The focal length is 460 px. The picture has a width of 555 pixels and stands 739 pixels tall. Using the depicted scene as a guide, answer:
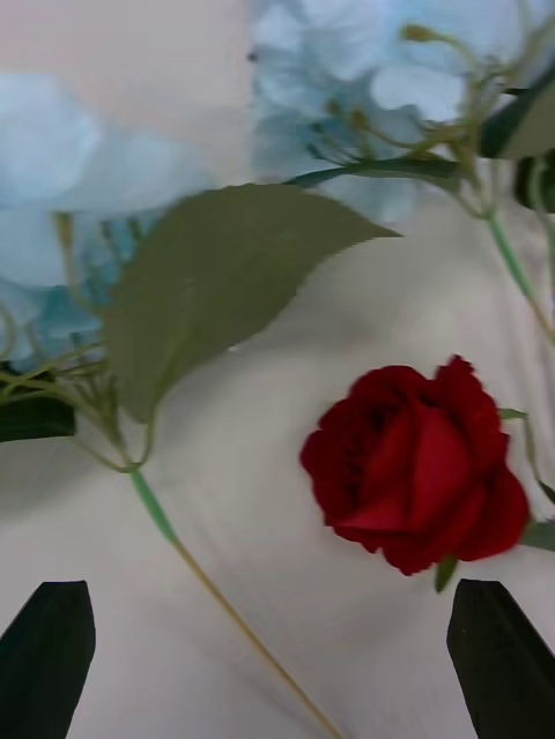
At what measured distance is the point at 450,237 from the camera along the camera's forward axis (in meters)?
0.26

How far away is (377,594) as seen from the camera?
0.22m

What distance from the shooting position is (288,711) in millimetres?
204

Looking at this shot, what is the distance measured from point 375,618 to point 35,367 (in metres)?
0.20

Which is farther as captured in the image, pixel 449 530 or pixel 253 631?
pixel 253 631

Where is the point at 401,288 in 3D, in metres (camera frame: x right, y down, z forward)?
(0.068, -0.044, 0.243)

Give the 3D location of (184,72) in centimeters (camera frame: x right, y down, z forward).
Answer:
(-4.5, -15.0, 22.6)

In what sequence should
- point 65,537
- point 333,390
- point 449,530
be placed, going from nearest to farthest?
point 449,530, point 65,537, point 333,390

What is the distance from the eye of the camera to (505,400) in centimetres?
25.3

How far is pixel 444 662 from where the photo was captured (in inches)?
8.91

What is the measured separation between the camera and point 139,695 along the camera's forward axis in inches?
7.44

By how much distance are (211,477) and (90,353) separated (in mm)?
76

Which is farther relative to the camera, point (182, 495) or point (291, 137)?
point (291, 137)

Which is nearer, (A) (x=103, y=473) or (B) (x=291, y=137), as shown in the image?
(A) (x=103, y=473)

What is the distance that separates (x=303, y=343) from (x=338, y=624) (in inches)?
5.35

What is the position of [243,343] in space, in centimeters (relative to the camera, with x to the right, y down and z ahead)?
(-1.5, -1.3, 21.8)

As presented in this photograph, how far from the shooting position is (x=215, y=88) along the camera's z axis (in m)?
0.23

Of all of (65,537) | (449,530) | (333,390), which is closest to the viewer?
(449,530)

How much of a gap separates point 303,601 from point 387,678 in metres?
0.06

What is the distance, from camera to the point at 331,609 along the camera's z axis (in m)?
0.21

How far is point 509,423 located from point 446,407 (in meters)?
0.10

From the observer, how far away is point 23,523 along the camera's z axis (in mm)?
185

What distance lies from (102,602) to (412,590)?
14.7cm
